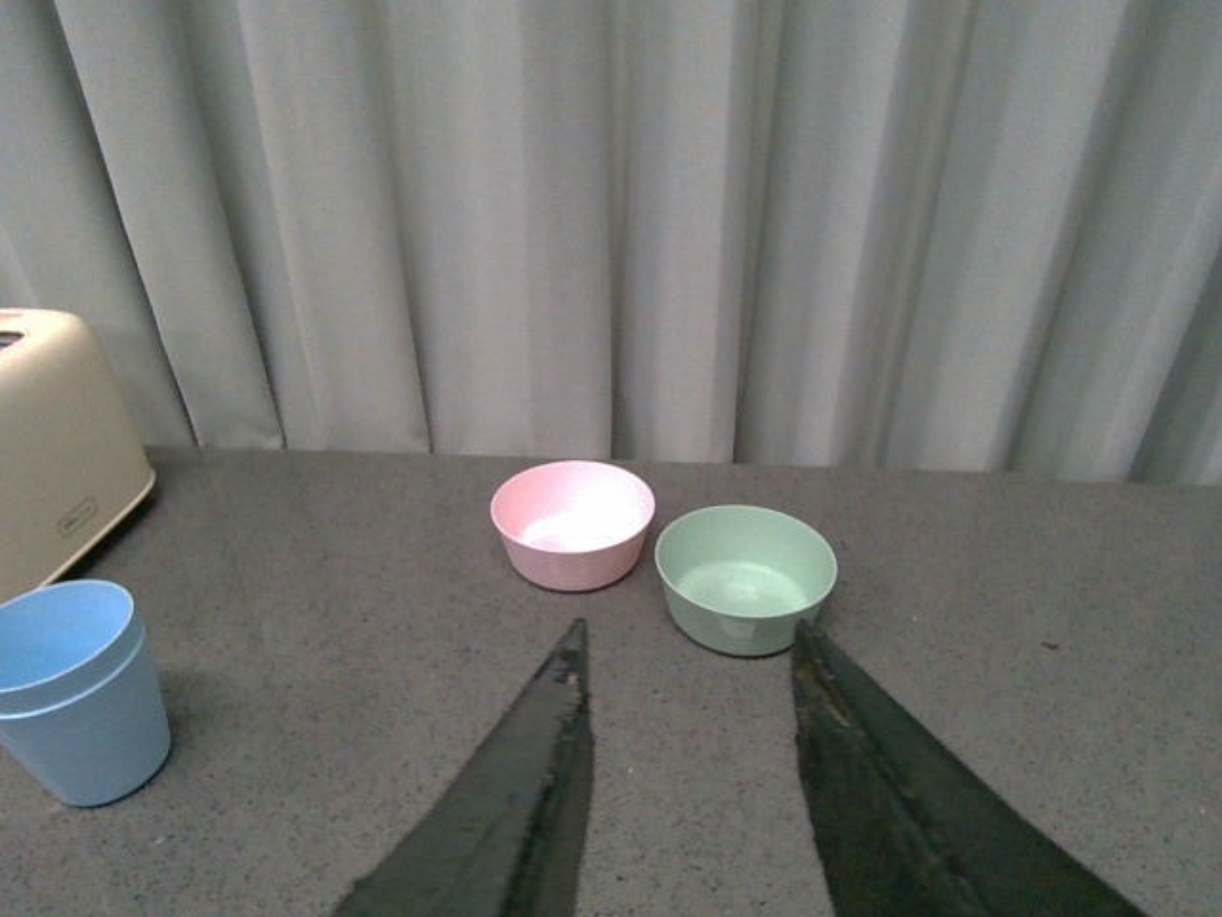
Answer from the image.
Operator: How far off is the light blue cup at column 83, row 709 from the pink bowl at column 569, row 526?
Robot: ~13.3 inches
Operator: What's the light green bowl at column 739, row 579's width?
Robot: ~4.6 inches
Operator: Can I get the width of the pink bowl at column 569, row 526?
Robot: ~4.3 inches
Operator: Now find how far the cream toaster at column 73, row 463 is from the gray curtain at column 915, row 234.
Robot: ~26.7 inches
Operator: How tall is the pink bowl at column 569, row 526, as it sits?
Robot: ~1.9 inches
